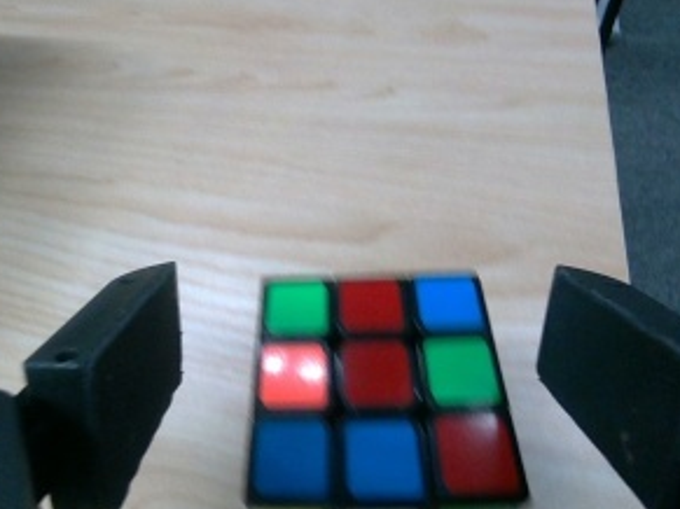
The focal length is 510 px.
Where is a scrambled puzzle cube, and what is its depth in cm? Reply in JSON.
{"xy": [389, 470], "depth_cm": 10.1}
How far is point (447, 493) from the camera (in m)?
0.097
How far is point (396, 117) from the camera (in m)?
0.257
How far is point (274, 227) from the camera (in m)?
0.218
